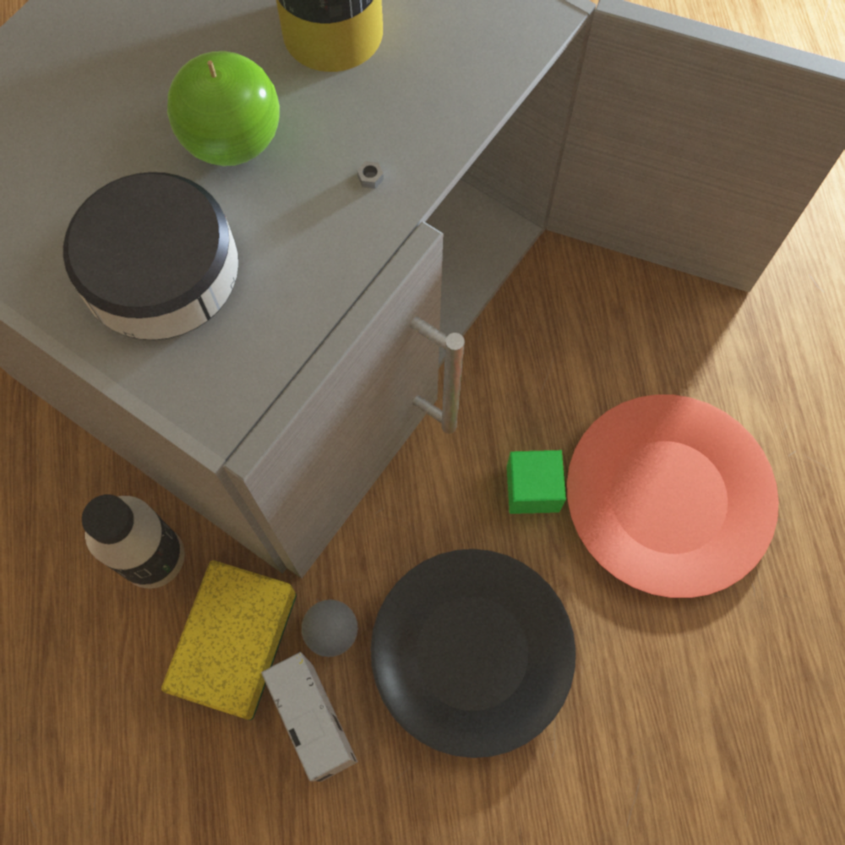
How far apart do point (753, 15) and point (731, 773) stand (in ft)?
2.177

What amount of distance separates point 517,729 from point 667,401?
10.77 inches

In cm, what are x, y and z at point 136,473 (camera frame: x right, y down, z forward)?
(-22.1, 3.9, 77.5)

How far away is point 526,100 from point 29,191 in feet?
1.123

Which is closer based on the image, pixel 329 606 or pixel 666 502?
pixel 329 606

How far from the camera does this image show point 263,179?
0.565 m

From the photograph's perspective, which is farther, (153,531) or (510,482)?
(510,482)

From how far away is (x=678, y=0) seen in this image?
0.929 m

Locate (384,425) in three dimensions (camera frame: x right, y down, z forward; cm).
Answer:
(-2.6, 0.2, 69.3)

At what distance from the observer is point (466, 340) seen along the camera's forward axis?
0.813m

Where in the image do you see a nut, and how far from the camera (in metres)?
(370, 168), 0.563 metres

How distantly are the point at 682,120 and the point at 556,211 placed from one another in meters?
0.165

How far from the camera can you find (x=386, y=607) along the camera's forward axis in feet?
2.361

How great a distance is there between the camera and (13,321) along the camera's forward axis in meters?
0.535

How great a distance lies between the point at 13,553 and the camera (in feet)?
2.475

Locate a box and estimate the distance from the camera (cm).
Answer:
[309,718], 63.8 cm

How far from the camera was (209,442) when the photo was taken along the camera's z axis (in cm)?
51.2

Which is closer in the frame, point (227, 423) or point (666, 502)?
point (227, 423)

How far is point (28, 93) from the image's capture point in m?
0.585
